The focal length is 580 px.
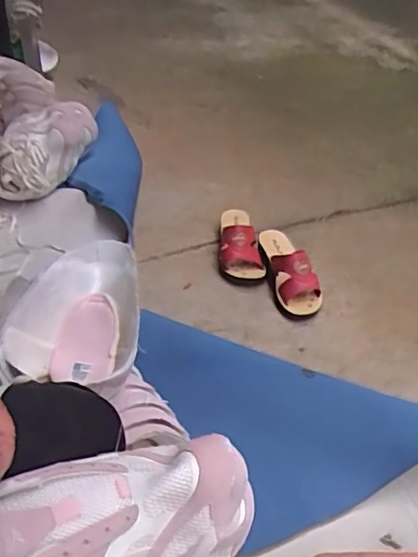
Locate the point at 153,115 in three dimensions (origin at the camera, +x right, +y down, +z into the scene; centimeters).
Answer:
(-15.9, -46.7, 167.9)

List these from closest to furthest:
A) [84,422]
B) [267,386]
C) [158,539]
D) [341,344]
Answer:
[158,539], [84,422], [267,386], [341,344]

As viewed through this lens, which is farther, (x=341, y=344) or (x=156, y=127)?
(x=156, y=127)

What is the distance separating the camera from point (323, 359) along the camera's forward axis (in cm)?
101.8

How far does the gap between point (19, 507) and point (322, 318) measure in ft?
2.478

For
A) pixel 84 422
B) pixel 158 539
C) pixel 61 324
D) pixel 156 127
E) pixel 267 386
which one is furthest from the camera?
pixel 156 127

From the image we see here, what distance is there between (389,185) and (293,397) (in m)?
0.762

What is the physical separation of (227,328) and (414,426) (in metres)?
0.378

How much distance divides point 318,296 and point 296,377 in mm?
228

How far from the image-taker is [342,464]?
83.9 cm

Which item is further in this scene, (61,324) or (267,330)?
(267,330)

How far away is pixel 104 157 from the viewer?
4.728ft

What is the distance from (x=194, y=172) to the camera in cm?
148.1

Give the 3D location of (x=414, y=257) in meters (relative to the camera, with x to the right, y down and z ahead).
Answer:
(0.423, -0.042, 1.198)

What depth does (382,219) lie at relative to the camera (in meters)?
1.306

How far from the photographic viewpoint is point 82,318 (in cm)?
71.4

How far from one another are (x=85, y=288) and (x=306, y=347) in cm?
47.4

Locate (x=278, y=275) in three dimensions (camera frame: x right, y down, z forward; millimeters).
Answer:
(131, -5, 1089)

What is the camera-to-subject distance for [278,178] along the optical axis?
145.3 centimetres

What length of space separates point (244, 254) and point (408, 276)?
0.322 metres

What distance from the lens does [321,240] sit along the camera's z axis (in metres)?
1.249

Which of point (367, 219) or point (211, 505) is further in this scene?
point (367, 219)

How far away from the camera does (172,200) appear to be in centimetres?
135.0
